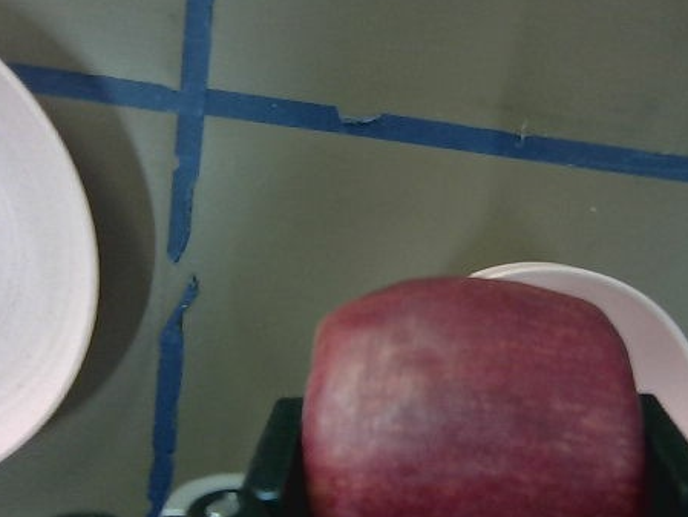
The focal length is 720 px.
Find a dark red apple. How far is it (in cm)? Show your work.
Pixel: (472, 439)
Opposite edges: (304, 454), (642, 454)
Span in pixels = 642 - 304 = 338 px
Real span ≈ 6.1 cm
Distance = focal length · real span / span in pixels = 720 · 6.1 / 338 = 13.0 cm
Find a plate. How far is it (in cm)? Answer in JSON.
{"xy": [3, 261], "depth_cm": 27.5}
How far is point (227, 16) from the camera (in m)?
0.260
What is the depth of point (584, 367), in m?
0.132
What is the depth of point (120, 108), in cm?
26.6
